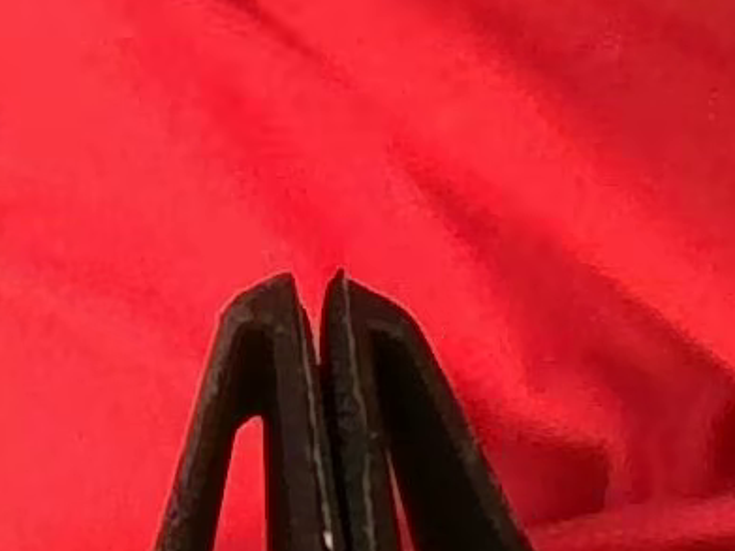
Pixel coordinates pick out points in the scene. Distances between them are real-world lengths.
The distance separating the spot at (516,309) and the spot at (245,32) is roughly two inches.
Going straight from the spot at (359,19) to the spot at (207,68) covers one inch.
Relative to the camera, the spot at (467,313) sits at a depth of six inches.
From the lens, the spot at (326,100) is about seven inches away.
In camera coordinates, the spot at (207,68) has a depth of seven inches.
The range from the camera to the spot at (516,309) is six inches.
